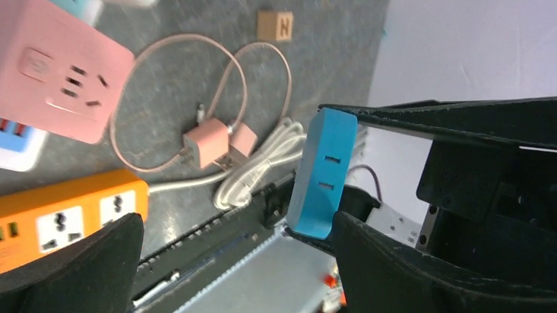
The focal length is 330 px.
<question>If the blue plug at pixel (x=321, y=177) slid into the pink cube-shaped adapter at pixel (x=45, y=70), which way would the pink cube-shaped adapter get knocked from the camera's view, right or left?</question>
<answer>left</answer>
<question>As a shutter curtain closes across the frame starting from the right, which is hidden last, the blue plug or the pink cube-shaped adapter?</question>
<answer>the pink cube-shaped adapter</answer>
